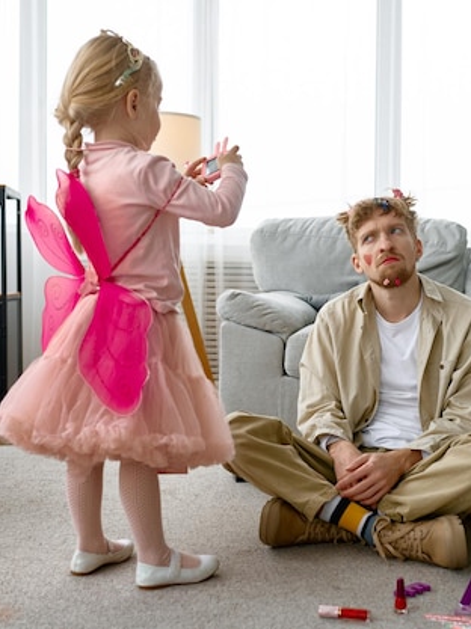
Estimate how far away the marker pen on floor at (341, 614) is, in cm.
154.5
